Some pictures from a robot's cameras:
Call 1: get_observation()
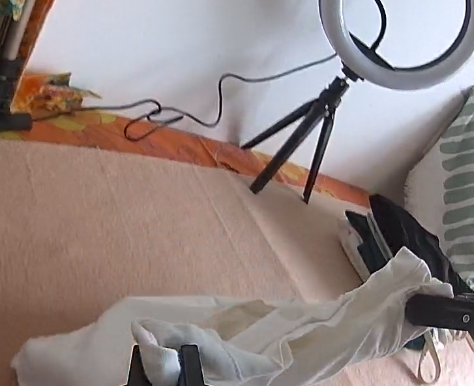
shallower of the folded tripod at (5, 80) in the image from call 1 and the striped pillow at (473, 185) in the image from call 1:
the folded tripod
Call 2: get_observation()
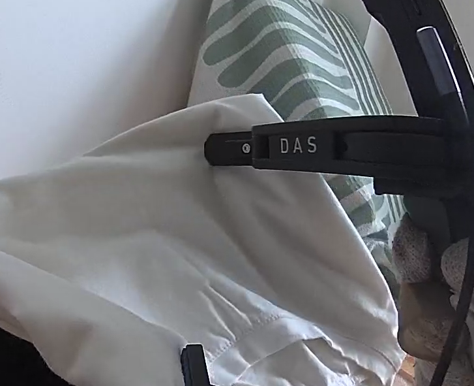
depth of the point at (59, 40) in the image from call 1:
37cm
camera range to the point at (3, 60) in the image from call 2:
29cm
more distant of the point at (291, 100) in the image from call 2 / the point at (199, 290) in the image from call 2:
the point at (291, 100) in the image from call 2
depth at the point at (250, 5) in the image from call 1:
46cm
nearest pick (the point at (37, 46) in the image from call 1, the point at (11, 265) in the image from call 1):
the point at (11, 265) in the image from call 1
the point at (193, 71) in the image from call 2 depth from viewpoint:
57cm
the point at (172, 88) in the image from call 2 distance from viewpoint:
54cm
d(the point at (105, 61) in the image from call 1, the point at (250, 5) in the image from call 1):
19cm
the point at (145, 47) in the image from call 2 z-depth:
45cm
